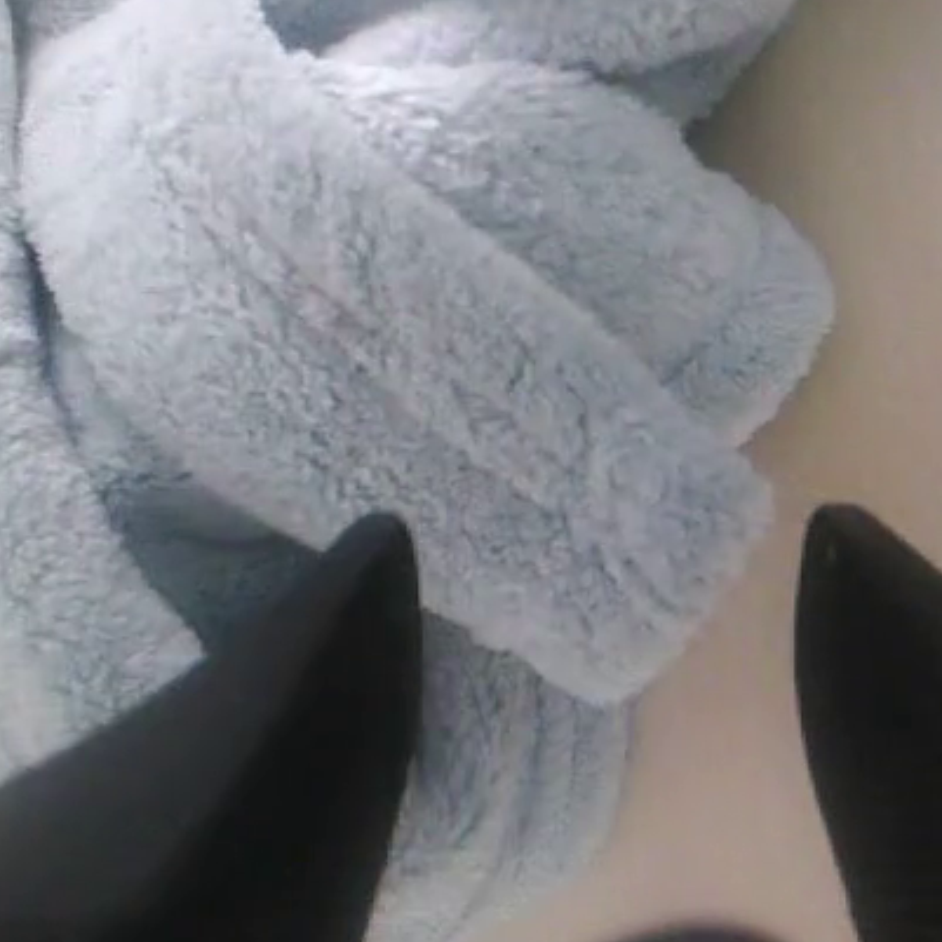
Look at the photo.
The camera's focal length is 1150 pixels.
The towel at x=447, y=299 right of the gripper?
Answer:
no
how far forward along the gripper's axis is the towel at x=447, y=299 relative to the finger tips
Answer in cm. Use a full sentence.
Answer:
Along the gripper's pointing direction, the towel at x=447, y=299 lies ahead of the fingertips by 3.8 cm.
How big a vertical shift, in the tool frame, aims the gripper at the towel at x=447, y=299 (cm)? Use a full sentence.
Answer:
In the tool frame, the up-or-down offset from the tool line to the towel at x=447, y=299 is 2.5 cm up.
